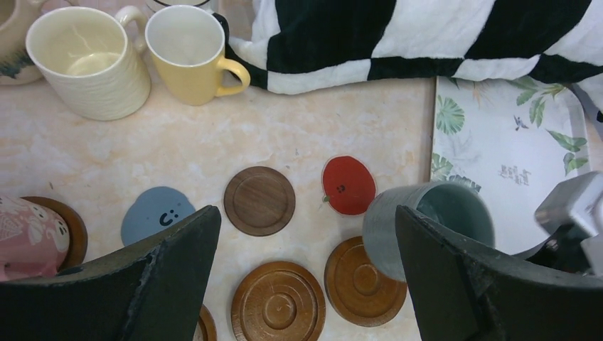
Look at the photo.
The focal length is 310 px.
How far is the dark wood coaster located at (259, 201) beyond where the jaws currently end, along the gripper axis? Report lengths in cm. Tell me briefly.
13.9 cm forward.
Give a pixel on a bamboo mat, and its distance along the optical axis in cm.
The camera can't see the bamboo mat from here.
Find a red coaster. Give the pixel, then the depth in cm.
(348, 185), 43.0 cm
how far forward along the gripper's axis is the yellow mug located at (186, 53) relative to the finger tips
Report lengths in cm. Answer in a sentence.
It's 28.0 cm.
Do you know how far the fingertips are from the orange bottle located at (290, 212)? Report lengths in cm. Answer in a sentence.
I can't see the orange bottle here.
